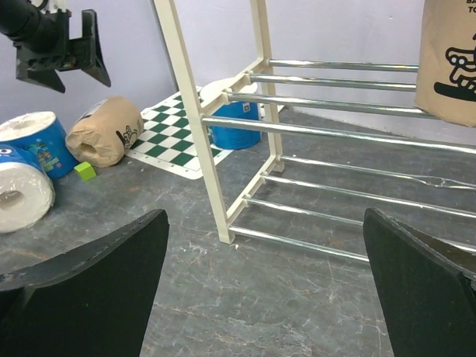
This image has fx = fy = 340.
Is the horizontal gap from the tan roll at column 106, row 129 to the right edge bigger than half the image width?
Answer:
yes
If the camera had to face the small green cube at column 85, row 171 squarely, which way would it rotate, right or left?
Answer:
left
